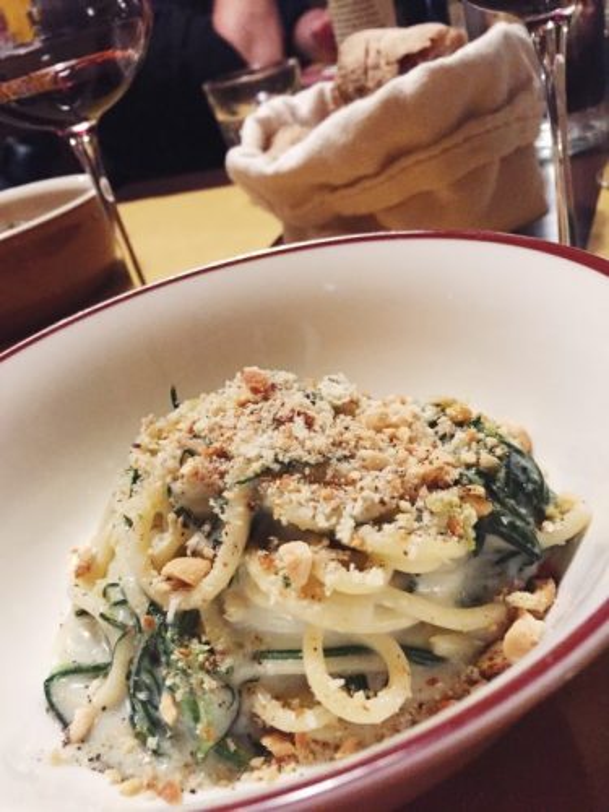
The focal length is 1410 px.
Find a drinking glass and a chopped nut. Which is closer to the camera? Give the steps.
Drinking glass: at (249, 93), depth ≈ 98.0 cm
Chopped nut: at (522, 637), depth ≈ 44.4 cm
Compare the depths: 44.4 < 98.0
Closer to the camera: chopped nut
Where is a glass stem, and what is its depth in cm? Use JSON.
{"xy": [557, 116], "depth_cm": 58.3}
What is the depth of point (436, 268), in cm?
55.9
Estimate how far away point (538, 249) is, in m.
0.522
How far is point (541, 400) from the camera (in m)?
0.510
